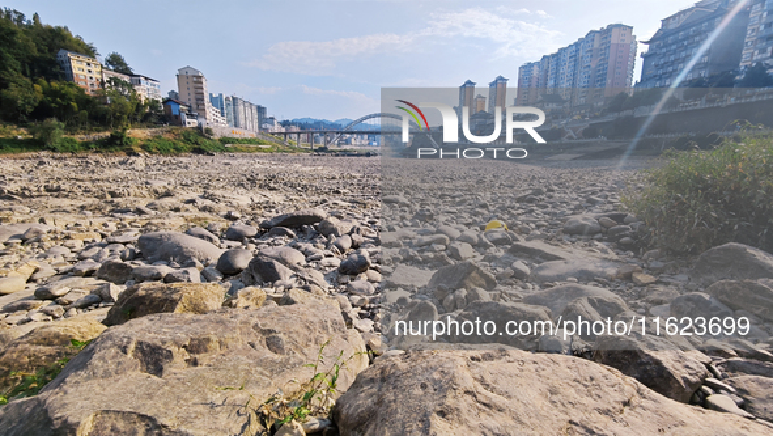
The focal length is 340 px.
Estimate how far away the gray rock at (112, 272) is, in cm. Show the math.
Edges: (99, 267), (132, 276)
Physical size ≈ 35.5 cm
Size in the image = √((132 - 99)² + (276 - 267)²) = 34 px
Depth = focal length · physical size / size in the image = 340 · 35.5 / 34 = 355.0 cm
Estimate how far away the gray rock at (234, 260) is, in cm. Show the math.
Edges: (216, 261), (249, 261)
Physical size ≈ 37.0 cm
Size in the image = 249 - 216 = 33 px
Depth = focal length · physical size / size in the image = 340 · 37.0 / 33 = 381.2 cm
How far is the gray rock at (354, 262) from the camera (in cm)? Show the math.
Edges: (337, 270), (369, 259)
Physical size ≈ 38.5 cm
Size in the image = √((369 - 337)² + (270 - 259)²) = 34 px
Depth = focal length · physical size / size in the image = 340 · 38.5 / 34 = 385.0 cm
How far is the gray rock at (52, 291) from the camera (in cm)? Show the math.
Edges: (34, 297), (69, 284)
Physical size ≈ 32.9 cm
Size in the image = √((69 - 34)² + (297 - 284)²) = 37 px
Depth = focal length · physical size / size in the image = 340 · 32.9 / 37 = 302.3 cm
